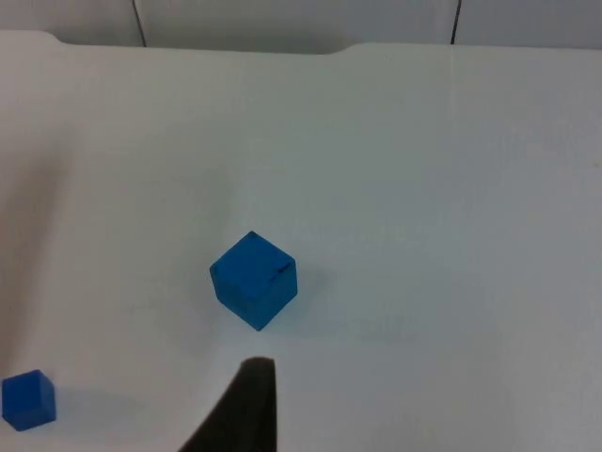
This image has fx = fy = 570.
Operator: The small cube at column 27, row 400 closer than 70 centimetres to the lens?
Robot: yes
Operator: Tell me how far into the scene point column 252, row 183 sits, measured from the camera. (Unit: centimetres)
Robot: approx. 57.5 centimetres
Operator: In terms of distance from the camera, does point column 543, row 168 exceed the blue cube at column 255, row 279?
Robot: yes
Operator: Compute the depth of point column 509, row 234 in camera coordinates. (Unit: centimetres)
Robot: approx. 52.3 centimetres
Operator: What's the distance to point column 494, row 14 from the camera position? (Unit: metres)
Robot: approx. 0.684 metres
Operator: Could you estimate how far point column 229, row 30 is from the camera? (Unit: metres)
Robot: approx. 0.736 metres
